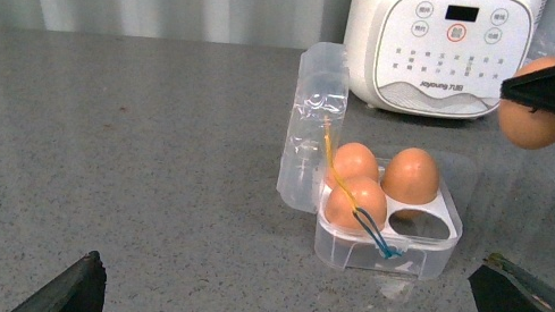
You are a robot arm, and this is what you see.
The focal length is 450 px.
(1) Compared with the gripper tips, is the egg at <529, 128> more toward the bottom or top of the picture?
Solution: Top.
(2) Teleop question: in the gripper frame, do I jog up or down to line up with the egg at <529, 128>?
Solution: Down.
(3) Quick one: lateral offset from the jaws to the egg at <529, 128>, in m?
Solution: 0.130 m right.
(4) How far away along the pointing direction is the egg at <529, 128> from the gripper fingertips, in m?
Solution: 0.125 m.
